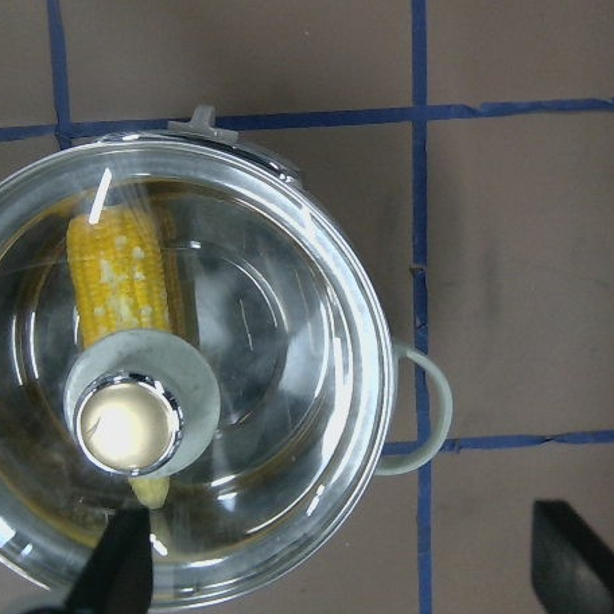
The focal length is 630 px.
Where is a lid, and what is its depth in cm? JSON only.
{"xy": [261, 358], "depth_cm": 40.2}
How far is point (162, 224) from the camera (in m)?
0.37
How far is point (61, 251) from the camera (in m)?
0.35
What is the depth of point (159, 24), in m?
0.41
